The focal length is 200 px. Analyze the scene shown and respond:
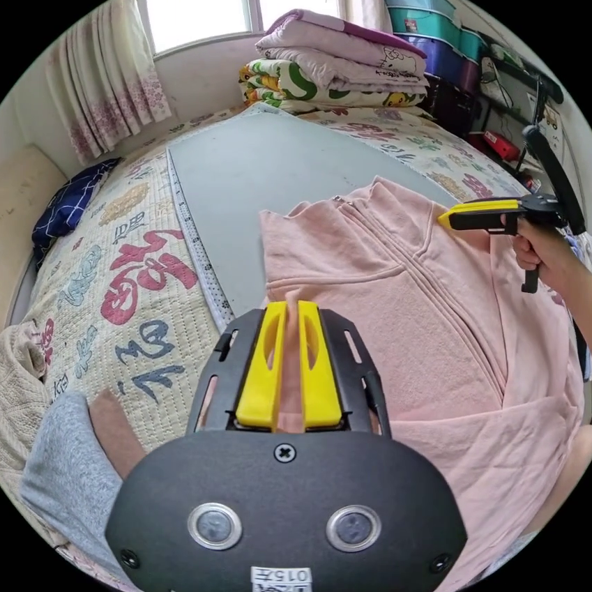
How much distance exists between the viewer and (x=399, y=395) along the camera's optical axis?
0.17 meters

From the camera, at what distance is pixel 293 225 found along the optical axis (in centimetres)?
27.9

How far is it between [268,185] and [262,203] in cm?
6.3

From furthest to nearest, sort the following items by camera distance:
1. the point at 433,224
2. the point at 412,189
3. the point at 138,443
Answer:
the point at 412,189 > the point at 433,224 > the point at 138,443

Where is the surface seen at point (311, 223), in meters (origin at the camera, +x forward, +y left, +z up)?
(0.273, -0.023, 0.105)

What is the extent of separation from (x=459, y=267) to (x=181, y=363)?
0.41 m

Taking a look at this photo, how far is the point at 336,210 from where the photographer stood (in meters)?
0.27

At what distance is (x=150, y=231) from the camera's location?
13.31 inches

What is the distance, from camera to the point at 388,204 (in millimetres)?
272

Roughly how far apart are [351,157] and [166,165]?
63.2cm

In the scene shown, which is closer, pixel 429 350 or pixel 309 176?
pixel 429 350

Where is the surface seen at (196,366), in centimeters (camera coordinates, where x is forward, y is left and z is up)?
(22.2, 12.7, -9.0)

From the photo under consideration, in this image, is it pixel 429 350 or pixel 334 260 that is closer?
pixel 429 350

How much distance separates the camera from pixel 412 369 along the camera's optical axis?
0.584 ft

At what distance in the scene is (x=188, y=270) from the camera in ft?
0.94

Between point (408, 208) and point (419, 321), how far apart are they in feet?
0.62

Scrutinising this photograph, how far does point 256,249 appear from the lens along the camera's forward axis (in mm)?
273

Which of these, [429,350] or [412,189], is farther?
[412,189]

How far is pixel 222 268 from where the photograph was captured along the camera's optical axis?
26.0 centimetres

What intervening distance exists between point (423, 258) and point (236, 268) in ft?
0.84

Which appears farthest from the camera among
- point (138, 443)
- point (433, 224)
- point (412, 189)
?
point (412, 189)

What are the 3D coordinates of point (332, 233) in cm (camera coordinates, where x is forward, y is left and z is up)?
(25.7, -5.0, 8.4)

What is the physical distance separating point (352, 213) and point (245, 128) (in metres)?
0.68
